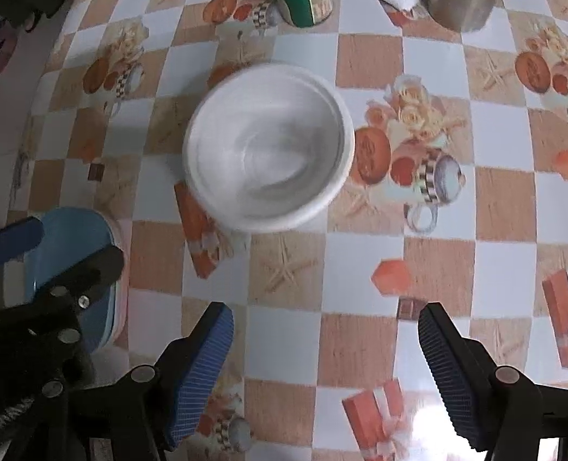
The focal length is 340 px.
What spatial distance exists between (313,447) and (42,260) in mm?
340

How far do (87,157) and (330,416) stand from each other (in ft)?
1.21

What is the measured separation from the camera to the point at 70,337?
9.2 cm

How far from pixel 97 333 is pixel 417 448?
0.998ft

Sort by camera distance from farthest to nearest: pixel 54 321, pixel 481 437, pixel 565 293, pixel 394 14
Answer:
pixel 394 14, pixel 565 293, pixel 54 321, pixel 481 437

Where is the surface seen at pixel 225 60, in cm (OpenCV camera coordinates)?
(-6.4, -17.2, 30.8)

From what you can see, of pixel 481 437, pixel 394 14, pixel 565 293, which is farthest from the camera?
pixel 394 14

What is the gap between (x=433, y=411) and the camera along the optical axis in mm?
240

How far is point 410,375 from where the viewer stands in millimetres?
248

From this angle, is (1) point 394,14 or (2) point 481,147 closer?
(2) point 481,147

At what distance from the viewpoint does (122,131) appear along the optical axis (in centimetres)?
32.5

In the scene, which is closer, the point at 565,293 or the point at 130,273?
the point at 565,293

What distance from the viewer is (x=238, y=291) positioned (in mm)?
284

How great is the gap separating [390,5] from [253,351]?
1.193 feet

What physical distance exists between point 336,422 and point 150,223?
0.816 ft

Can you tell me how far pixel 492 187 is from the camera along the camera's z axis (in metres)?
0.25

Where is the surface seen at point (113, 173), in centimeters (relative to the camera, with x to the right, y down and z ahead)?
(-18.4, -5.8, 32.2)

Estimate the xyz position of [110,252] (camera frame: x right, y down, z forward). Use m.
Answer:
(-0.083, 0.011, 0.145)

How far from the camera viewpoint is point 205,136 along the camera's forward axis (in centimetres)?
26.1

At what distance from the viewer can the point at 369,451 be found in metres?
0.25

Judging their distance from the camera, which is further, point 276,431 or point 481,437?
point 276,431

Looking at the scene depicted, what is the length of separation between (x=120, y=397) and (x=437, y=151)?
0.28 metres

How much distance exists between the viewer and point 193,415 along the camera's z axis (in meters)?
0.08
